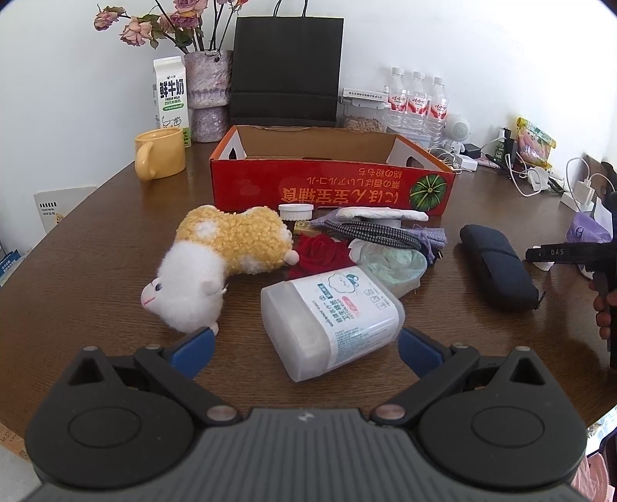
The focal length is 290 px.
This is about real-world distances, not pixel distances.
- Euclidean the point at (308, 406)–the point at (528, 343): 21.4 cm
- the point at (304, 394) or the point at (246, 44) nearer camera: The point at (304, 394)
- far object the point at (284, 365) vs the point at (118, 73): The point at (118, 73)
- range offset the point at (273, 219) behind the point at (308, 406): 7.4 cm
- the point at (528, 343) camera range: 20.6 cm
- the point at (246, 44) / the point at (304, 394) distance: 69.2 cm
